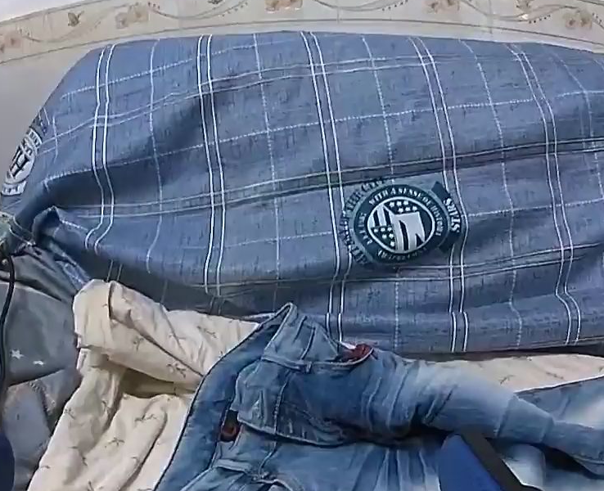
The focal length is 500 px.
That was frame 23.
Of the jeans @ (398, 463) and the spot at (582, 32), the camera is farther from the spot at (582, 32).
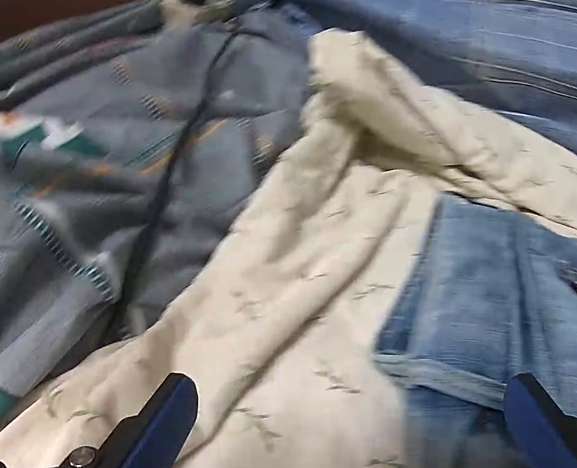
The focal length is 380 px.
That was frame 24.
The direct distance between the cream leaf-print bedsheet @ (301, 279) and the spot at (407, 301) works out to 66 millimeters.
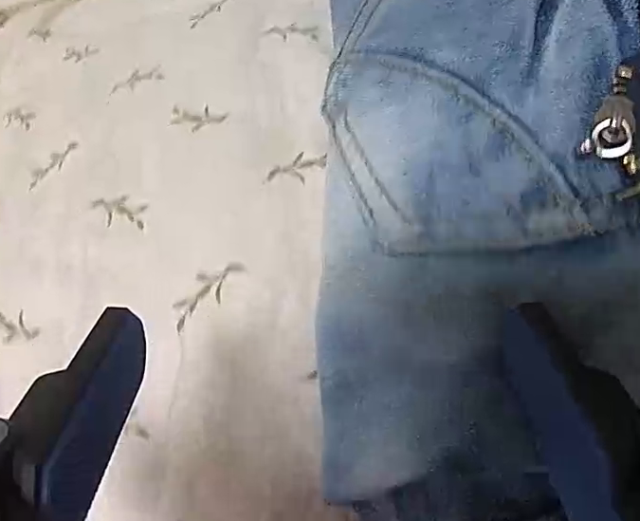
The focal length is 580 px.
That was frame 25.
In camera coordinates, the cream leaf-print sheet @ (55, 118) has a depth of 234 millimeters.
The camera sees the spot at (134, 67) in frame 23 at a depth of 684 millimeters.
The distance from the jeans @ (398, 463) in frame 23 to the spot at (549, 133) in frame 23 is 483 millimeters.
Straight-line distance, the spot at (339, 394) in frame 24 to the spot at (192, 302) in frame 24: 93 millimeters.
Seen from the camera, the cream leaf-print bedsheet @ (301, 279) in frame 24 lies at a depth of 228 millimeters.
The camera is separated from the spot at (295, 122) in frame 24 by 304 millimeters.
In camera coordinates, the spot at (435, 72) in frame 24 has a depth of 351 millimeters.
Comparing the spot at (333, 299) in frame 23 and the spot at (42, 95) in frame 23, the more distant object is the spot at (42, 95) in frame 23.
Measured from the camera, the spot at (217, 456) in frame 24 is 147 millimeters away.
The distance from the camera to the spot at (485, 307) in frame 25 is 117 millimeters.
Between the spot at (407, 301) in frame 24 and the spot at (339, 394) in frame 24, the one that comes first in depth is the spot at (339, 394) in frame 24.
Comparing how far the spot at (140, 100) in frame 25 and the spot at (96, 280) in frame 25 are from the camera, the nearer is the spot at (96, 280) in frame 25.
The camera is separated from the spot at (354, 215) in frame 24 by 285 millimeters.
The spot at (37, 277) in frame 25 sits 185 millimeters from the camera.
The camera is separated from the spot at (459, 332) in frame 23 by 579 millimeters.
